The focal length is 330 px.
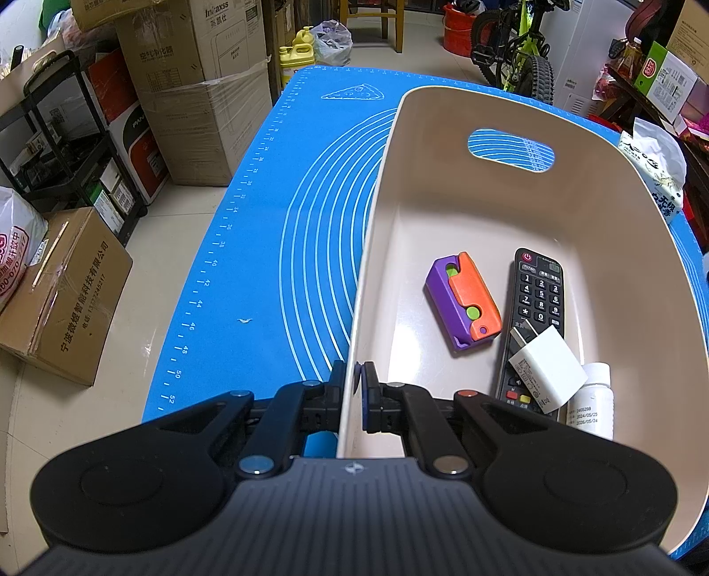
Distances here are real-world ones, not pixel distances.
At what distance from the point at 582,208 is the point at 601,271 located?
0.06m

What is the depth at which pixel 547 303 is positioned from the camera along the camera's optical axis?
0.745 feet

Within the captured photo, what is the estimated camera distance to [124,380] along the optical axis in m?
0.63

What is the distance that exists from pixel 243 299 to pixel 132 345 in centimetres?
65.2

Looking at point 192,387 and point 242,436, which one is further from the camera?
point 192,387

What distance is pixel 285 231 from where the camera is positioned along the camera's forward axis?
0.28 m

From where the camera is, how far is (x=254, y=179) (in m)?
0.31

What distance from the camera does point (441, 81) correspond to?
1.464 feet

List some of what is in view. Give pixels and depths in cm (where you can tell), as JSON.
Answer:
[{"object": "purple-orange toy", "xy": [463, 303], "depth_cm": 22.3}, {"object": "bin", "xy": [643, 274]}]

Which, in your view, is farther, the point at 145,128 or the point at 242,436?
the point at 145,128

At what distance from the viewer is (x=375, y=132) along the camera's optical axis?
35.7 cm

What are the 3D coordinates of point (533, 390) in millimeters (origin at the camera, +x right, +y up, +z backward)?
(112, -64, -181)

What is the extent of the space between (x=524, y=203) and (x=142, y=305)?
86.1 cm

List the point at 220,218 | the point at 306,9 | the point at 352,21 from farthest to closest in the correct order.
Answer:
the point at 352,21
the point at 306,9
the point at 220,218

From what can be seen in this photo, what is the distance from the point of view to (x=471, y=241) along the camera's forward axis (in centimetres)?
27.8

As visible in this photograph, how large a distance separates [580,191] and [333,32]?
5.290ft

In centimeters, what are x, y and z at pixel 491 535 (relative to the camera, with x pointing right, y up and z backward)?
(2.0, -3.8, -3.7)

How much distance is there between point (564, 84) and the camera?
1.02 metres
